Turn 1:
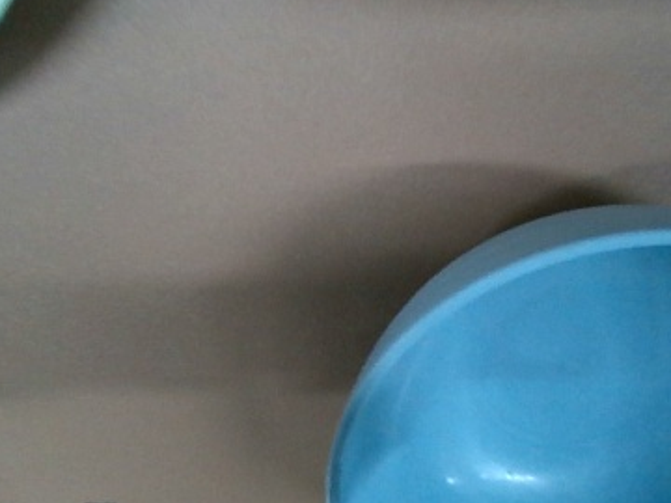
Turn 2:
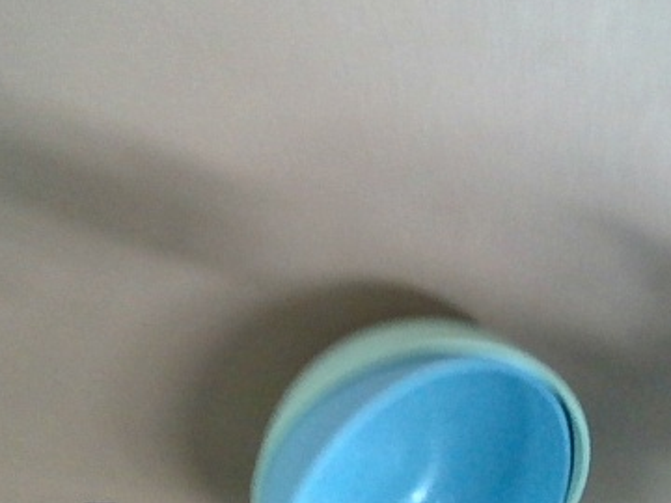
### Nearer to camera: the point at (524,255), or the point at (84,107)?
The point at (84,107)

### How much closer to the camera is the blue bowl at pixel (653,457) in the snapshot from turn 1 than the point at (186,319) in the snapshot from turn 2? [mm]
86 millimetres

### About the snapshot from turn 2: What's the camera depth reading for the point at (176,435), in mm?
312 millimetres

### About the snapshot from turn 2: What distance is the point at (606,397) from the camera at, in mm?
337 millimetres

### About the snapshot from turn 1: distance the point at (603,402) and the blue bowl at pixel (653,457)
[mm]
23 millimetres

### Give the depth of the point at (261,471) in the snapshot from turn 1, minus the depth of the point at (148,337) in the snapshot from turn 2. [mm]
-58 millimetres

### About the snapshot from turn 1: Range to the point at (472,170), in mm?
184 millimetres

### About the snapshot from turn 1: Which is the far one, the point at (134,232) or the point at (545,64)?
The point at (134,232)

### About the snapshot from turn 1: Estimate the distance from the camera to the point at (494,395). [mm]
205 millimetres

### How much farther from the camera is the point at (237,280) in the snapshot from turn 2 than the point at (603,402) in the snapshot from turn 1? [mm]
83 millimetres

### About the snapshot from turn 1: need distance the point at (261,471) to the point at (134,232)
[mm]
89 millimetres

